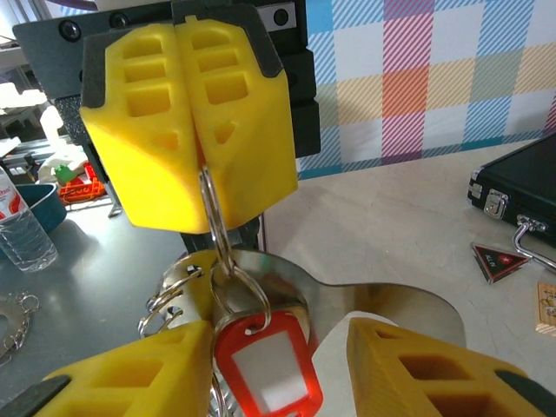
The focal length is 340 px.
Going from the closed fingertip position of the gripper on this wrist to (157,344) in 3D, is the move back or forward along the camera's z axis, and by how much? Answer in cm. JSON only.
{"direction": "back", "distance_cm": 1.7}

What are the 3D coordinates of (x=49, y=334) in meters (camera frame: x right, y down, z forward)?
(-0.300, 0.166, 0.453)

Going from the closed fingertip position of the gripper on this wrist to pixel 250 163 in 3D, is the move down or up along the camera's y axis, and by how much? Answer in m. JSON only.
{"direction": "up", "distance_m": 0.045}

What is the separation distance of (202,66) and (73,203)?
2.598 ft

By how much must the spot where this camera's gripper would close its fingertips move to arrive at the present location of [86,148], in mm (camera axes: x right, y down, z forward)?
(-76, -60, 43)

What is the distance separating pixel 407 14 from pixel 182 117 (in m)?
0.65

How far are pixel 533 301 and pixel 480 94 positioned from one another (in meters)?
0.46

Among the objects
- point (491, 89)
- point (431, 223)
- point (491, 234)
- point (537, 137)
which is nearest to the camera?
point (491, 234)

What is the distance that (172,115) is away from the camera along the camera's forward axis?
0.248ft

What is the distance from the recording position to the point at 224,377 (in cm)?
9.1

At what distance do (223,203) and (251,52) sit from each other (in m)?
0.04

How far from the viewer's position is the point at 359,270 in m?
0.46

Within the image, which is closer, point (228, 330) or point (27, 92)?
point (228, 330)

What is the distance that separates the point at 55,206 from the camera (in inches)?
25.68

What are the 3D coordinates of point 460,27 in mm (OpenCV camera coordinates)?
(331, -323, 599)

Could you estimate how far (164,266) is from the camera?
0.53m

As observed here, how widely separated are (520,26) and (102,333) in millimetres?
843

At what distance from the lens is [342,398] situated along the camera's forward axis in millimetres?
329

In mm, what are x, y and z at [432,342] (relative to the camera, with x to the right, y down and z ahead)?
(35, 29, 74)

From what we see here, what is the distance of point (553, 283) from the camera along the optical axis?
1.286 ft

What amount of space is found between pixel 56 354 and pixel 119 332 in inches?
3.07

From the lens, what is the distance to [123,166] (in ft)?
0.25

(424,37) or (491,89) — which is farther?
(491,89)

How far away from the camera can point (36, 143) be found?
3.643 ft

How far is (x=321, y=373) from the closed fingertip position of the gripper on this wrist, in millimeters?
296

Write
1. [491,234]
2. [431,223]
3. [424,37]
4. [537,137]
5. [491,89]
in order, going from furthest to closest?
1. [537,137]
2. [491,89]
3. [424,37]
4. [431,223]
5. [491,234]

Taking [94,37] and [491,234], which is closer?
[94,37]
